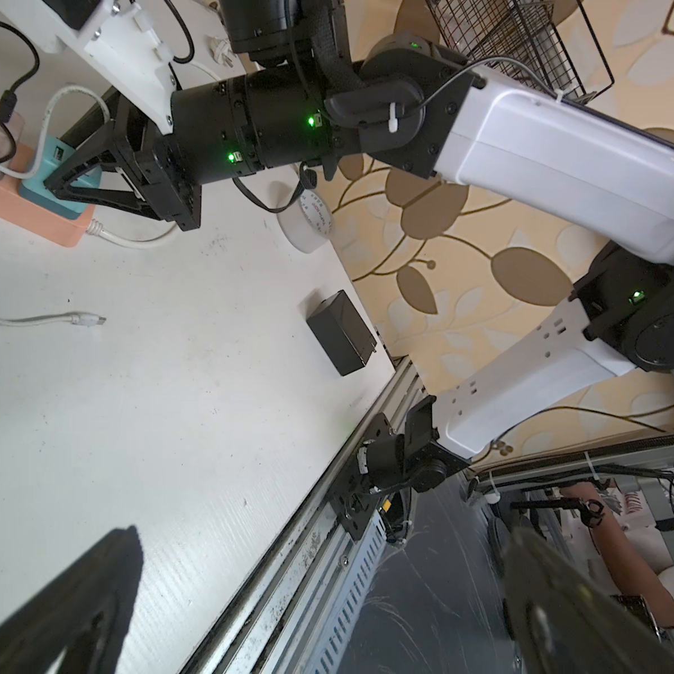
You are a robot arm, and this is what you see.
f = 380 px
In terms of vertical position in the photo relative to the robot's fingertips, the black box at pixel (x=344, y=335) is further up.
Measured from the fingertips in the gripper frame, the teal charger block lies 20.0 centimeters left, 7.7 centimeters up and 25.0 centimeters forward.
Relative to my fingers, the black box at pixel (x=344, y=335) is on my right.
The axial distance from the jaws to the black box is 42.0 centimeters.
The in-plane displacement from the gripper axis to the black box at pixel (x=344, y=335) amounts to 3.3 centimeters right and 15.6 centimeters down.
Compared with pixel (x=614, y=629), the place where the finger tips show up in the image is higher.
